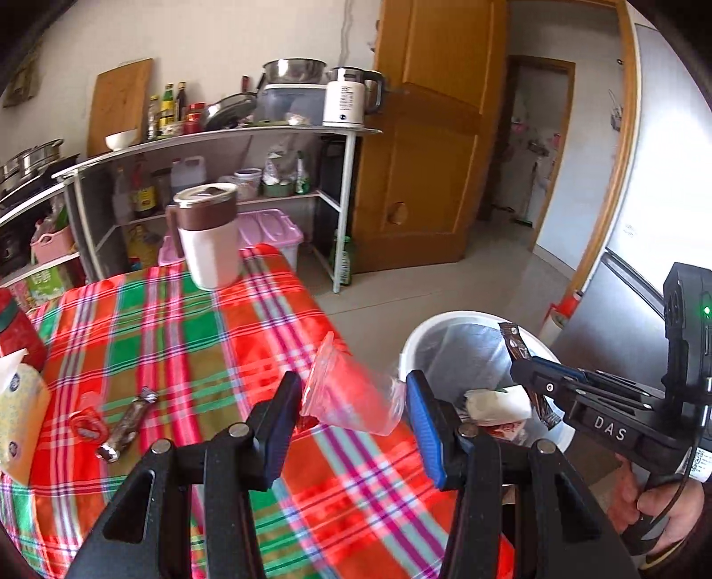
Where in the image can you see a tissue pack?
[18, 423]

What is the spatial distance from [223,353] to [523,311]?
1.54 metres

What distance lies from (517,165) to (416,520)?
359.5 cm

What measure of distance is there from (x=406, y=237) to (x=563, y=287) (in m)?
1.46

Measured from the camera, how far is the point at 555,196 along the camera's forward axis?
1771mm

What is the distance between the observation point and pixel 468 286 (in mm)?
1468

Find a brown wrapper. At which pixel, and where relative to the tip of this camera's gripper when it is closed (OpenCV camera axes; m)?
[129,421], offset (-0.204, 0.070, 0.042)

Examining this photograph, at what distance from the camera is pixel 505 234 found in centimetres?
242.9

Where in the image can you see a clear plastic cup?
(351,396)

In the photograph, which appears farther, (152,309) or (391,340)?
(391,340)

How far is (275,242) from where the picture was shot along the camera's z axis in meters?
0.90

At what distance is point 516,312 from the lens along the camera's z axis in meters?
1.32

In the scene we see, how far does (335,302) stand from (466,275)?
0.86 meters

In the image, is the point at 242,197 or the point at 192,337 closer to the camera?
the point at 192,337

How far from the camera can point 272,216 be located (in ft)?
3.58

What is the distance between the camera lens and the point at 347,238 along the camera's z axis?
3.897ft

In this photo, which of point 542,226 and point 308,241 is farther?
point 542,226

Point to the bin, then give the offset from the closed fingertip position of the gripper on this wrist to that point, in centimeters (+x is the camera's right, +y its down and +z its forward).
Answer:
(427, 329), offset (9.5, -0.5, 20.5)

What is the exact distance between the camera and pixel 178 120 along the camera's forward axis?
2.588 ft

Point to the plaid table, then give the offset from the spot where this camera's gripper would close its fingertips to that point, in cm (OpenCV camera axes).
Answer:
[178,338], offset (-20.2, 0.3, 14.2)

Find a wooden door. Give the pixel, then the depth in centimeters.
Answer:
(427, 133), 105.3 centimeters

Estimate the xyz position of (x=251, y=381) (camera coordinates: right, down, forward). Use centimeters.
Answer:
(-9.7, 7.2, 24.6)

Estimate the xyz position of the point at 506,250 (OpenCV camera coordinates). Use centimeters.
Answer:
(133.5, -48.7, 206.7)
